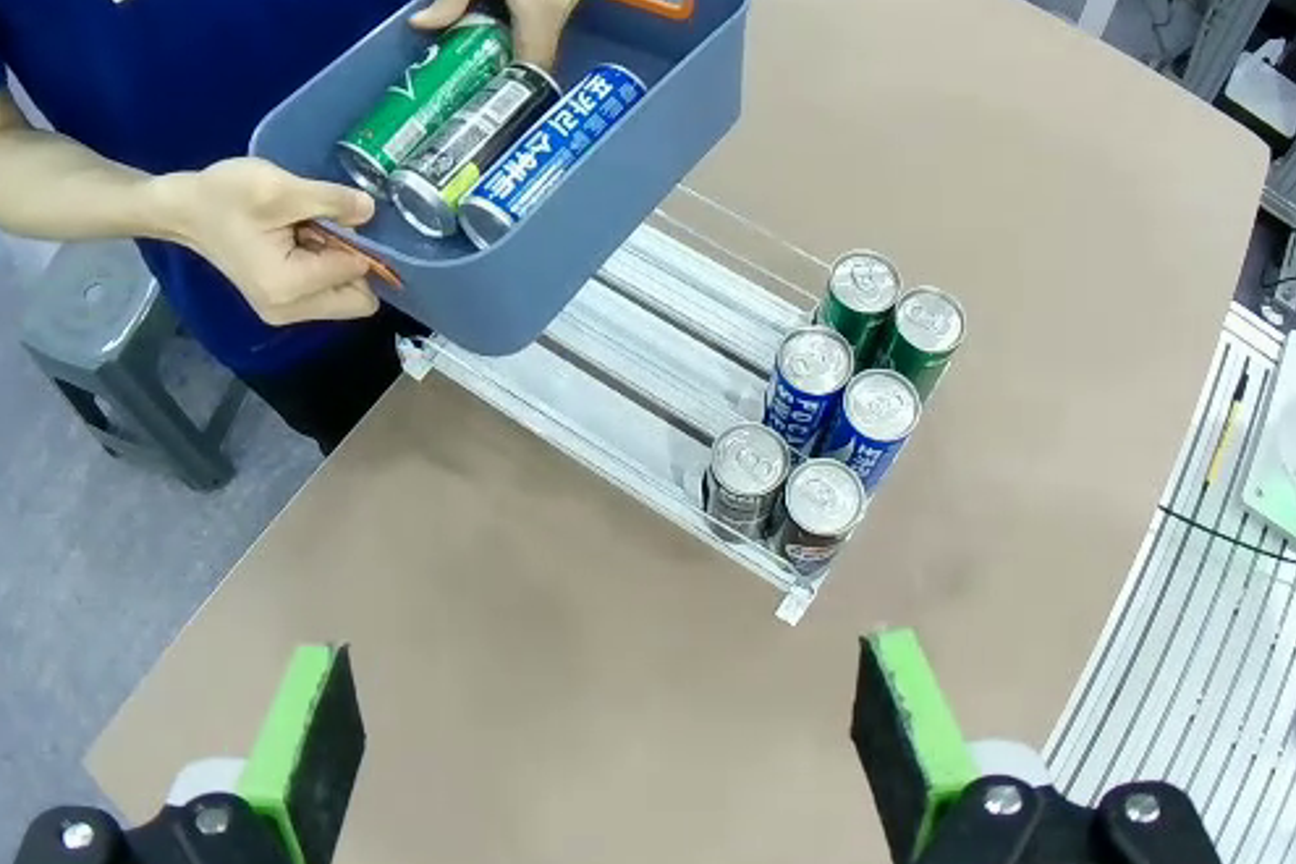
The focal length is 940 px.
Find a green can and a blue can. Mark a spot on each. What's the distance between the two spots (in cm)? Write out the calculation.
Green can: at (928, 333), depth ≈ 61.9 cm
Blue can: at (875, 420), depth ≈ 59.2 cm
Difference in the image plane ≈ 7.3 cm
Depth difference = 61.9 - 59.2 = 2.7 cm
Straight-line distance = √(difference in the image plane² + depth difference²) = √(7.3² + 2.7²) = 7.8 cm
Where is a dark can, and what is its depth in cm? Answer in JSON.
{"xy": [433, 181], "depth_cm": 52.2}
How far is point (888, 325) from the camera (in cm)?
64.9
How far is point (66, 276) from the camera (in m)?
1.413
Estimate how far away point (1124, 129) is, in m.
0.877
